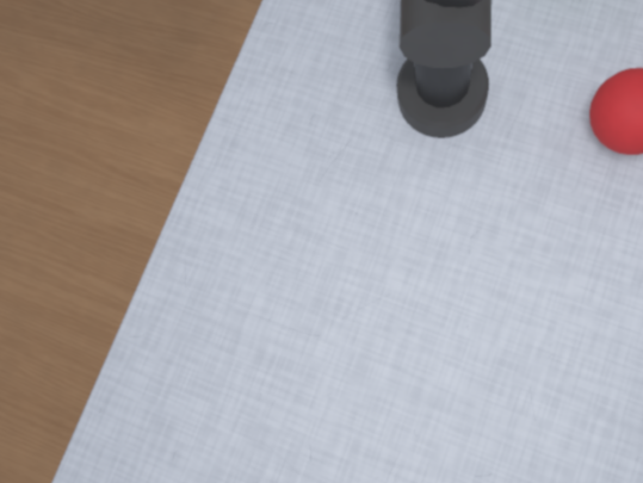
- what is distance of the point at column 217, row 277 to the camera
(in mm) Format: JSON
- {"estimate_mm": 649}
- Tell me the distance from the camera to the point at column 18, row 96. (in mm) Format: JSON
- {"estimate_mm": 1465}
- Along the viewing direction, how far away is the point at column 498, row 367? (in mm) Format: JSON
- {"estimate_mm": 584}
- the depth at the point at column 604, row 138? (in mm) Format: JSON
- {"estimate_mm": 573}
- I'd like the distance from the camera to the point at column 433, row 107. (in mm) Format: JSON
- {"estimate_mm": 612}
